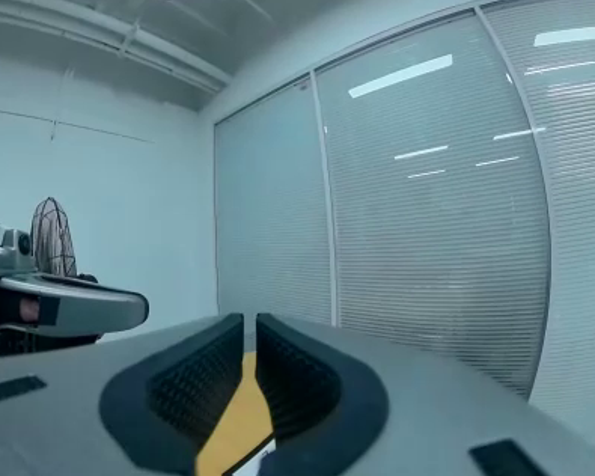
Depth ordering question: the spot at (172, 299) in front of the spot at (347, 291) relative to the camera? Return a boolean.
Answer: false
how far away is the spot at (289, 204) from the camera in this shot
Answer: around 1.54 metres
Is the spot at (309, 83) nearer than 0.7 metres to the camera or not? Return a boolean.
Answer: false
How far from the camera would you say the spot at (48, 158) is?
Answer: around 0.96 metres
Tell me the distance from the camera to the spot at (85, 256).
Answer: around 1.20 metres
